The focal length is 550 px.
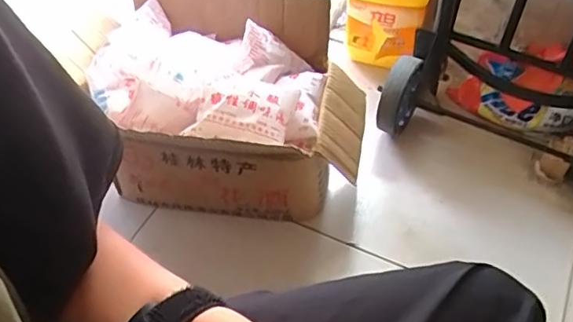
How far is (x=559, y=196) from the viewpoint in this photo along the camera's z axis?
861mm

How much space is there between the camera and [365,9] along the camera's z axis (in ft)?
3.284

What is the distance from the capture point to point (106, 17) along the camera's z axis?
2.818ft

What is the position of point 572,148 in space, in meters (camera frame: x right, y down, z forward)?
(0.446, -0.020, 0.849)

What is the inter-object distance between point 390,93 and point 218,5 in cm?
30.7

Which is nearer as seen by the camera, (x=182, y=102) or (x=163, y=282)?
(x=163, y=282)

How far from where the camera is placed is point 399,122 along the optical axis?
3.043 feet

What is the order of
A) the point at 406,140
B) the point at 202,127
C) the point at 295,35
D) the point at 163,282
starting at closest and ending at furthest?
1. the point at 163,282
2. the point at 202,127
3. the point at 295,35
4. the point at 406,140

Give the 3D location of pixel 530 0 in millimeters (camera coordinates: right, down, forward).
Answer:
(340, -224, 756)

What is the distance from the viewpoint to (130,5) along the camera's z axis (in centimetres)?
86.5

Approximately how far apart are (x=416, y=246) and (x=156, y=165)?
41.2 cm

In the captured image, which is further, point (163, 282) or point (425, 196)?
point (425, 196)

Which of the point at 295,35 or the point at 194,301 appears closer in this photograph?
the point at 194,301

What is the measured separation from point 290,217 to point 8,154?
617 millimetres

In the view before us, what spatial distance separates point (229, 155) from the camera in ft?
2.464

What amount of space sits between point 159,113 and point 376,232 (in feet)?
1.265

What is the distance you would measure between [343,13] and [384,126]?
28.1 cm

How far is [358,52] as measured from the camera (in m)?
1.067

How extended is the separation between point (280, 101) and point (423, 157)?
0.391 meters

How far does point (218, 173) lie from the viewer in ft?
2.536

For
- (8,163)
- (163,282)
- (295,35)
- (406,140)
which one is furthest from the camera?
(406,140)

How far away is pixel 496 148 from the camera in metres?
0.893

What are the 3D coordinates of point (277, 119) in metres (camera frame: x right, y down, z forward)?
(-0.012, -0.053, 0.700)
